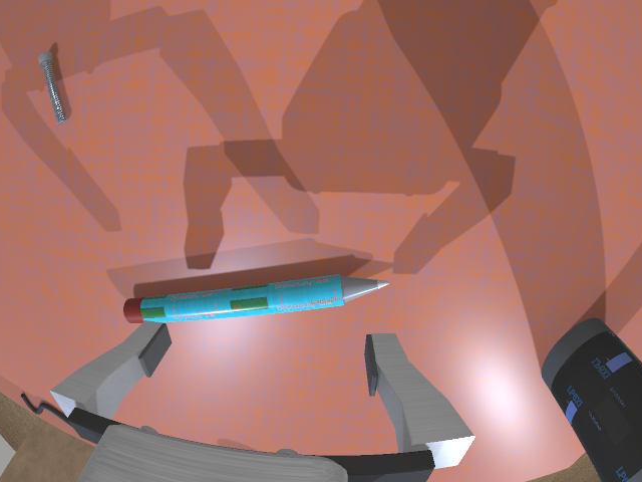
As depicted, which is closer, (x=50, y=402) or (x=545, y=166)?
(x=545, y=166)

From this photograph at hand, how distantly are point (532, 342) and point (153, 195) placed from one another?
21.2 cm

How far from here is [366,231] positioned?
124mm

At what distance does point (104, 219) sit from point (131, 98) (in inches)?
2.32

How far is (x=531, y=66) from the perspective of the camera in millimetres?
94

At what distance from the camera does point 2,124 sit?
104mm

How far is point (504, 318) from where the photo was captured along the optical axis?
139 millimetres

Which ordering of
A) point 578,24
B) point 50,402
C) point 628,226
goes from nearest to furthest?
1. point 578,24
2. point 628,226
3. point 50,402

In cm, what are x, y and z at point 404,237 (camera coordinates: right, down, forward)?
(3.4, -0.1, 12.4)

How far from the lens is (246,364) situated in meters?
0.155

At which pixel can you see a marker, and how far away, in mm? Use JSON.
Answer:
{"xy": [251, 299], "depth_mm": 124}

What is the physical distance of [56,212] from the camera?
0.125 meters

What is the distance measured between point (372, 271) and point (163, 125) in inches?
4.21

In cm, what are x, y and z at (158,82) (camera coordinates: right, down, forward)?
(-6.5, -6.3, 10.2)

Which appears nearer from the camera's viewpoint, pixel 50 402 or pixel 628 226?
pixel 628 226

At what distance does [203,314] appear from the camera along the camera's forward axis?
0.127m

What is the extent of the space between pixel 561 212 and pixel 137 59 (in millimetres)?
200

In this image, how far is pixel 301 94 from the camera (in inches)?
4.12

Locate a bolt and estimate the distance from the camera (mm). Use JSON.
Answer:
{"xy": [52, 86], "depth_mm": 95}
